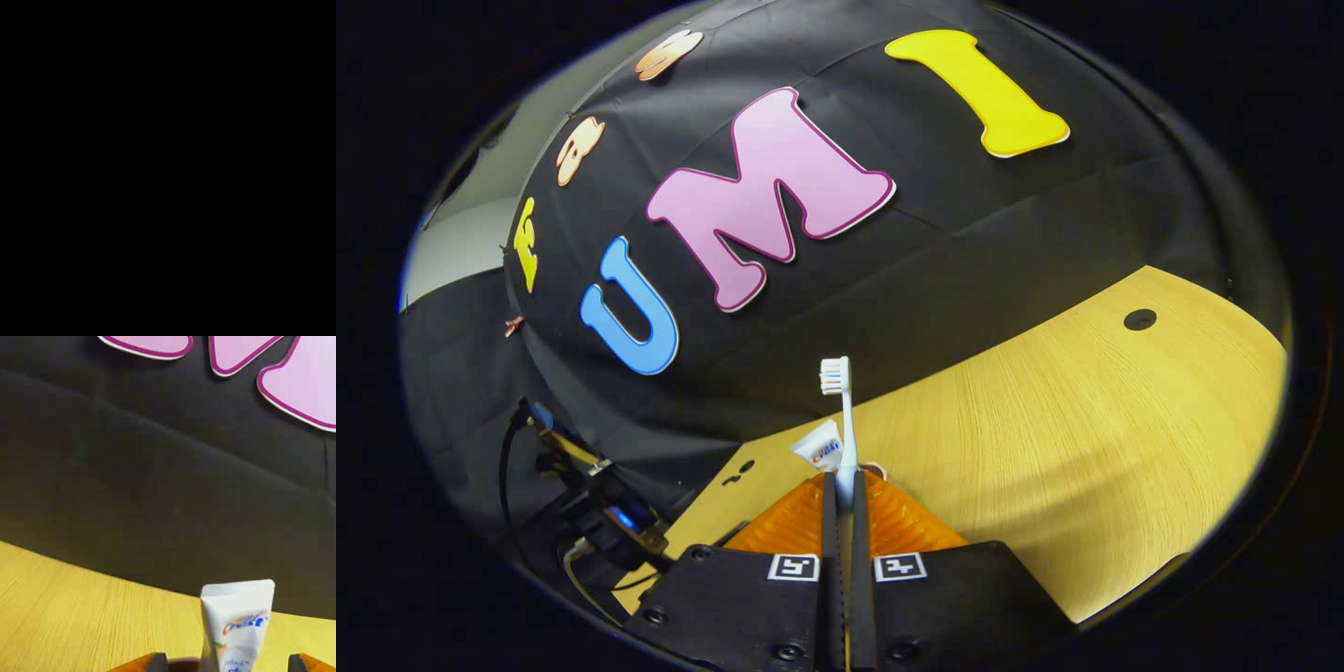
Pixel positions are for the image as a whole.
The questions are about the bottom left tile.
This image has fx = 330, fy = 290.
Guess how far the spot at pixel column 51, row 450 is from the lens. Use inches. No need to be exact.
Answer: 15 in
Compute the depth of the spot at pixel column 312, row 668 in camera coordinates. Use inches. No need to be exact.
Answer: 5 in
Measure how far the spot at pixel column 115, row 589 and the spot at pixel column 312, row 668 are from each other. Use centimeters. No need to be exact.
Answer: 37 cm
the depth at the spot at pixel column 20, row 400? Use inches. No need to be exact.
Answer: 14 in
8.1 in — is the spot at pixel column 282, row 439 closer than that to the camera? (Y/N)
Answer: N
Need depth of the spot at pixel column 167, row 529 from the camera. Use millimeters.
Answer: 442 mm
